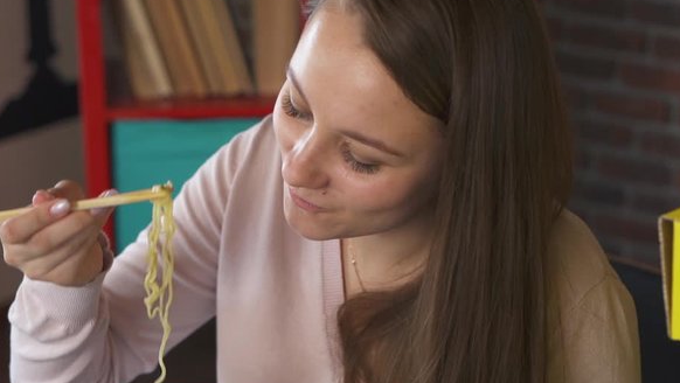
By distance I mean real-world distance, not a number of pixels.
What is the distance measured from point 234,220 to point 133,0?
1.35 meters

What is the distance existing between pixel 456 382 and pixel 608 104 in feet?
6.59

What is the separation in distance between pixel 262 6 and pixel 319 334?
1.48m

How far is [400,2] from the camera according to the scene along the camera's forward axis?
1.20 metres

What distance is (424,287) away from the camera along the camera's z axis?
1.30 m

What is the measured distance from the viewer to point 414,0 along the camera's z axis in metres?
1.19

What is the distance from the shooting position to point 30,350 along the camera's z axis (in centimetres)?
138

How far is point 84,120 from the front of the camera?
278 cm

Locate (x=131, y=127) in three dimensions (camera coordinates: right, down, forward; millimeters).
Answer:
(-446, -136, 2811)

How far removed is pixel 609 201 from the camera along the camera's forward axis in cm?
326

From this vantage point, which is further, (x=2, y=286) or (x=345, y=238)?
(x=2, y=286)

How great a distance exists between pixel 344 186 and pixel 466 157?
117 millimetres

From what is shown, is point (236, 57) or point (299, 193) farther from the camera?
point (236, 57)

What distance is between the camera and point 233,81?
286cm

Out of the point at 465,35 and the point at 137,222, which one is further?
the point at 137,222

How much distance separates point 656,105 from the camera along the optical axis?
3.10m

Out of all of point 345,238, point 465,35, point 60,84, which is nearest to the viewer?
point 465,35

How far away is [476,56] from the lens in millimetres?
1186

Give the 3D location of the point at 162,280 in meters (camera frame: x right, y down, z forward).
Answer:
(-0.20, 0.10, 1.45)

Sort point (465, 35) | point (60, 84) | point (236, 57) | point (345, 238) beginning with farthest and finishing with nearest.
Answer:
point (60, 84), point (236, 57), point (345, 238), point (465, 35)

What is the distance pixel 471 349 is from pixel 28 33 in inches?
88.9

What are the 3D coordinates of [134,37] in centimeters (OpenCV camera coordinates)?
(-43, -33, 278)

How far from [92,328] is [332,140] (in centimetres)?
37
